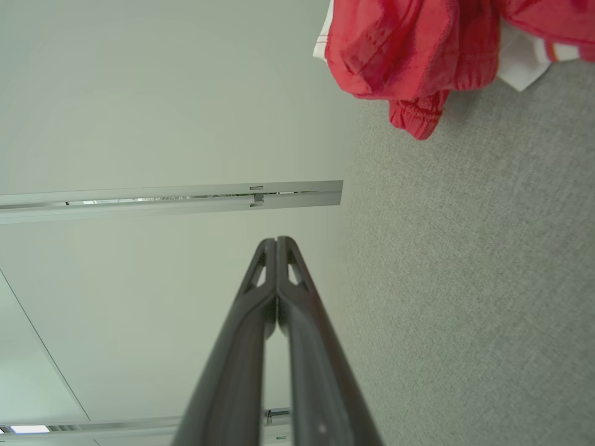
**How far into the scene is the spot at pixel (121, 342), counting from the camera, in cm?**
The spot at pixel (121, 342) sits about 100.7 centimeters away.

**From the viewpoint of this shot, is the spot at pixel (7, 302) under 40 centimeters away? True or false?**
False.

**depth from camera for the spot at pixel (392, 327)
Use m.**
Approximately 0.282 meters.

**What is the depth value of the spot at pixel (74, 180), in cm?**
70.6 centimeters.

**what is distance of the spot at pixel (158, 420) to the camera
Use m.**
About 1.293 meters from the camera.

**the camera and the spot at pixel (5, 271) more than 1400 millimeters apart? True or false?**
False.

